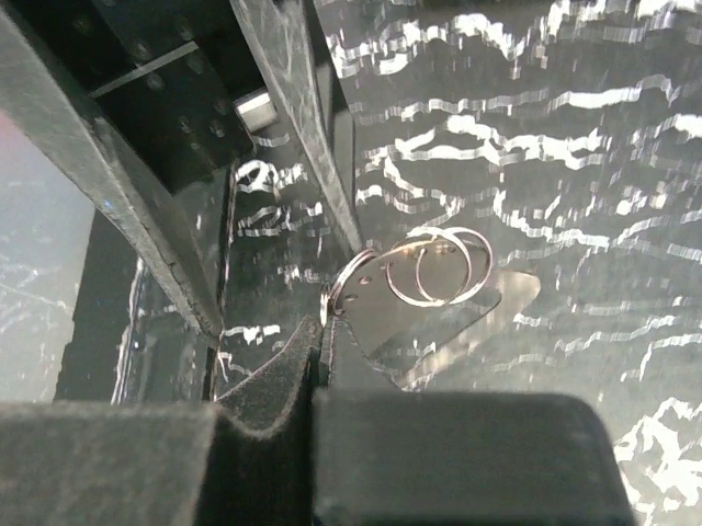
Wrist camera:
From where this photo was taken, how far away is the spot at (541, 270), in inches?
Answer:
12.2 inches
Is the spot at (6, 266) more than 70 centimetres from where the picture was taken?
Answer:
No
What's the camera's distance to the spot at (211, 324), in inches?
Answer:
5.8 inches
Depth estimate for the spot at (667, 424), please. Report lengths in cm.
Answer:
26.1 centimetres
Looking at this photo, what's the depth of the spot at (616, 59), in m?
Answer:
0.365 metres
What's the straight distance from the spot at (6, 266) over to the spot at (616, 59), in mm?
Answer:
531 millimetres
